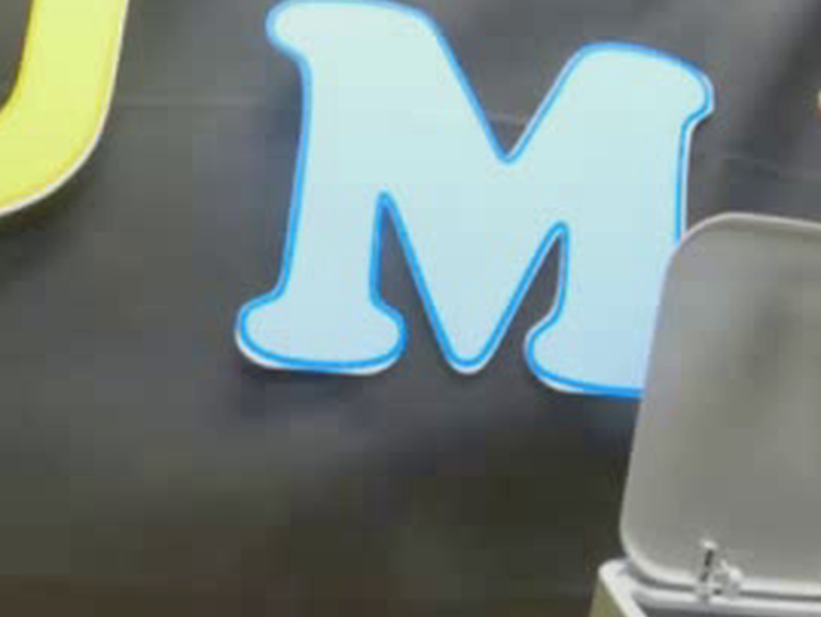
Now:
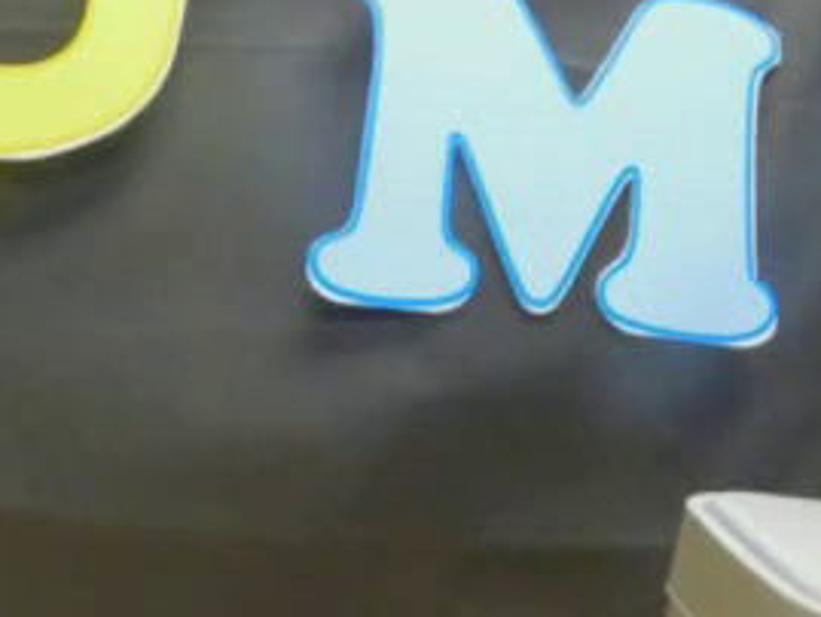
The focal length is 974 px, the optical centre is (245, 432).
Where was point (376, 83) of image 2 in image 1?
[306, 142]
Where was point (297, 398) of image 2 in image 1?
[229, 457]
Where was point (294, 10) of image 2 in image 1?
[226, 68]
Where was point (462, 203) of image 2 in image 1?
[390, 263]
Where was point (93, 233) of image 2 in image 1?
[28, 293]
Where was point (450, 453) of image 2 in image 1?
[380, 509]
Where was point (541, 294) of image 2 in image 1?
[469, 353]
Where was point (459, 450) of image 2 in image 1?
[389, 506]
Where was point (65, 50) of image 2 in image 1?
out of view
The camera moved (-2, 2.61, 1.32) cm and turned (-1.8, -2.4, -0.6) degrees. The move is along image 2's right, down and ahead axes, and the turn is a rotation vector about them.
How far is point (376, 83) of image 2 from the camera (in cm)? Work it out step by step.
In image 1: (306, 142)
Lens distortion: too large to triangulate
Depth by eye ≈ 67.9 cm
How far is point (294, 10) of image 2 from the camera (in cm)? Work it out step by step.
In image 1: (226, 68)
Lens distortion: too large to triangulate
Depth by eye ≈ 67.9 cm
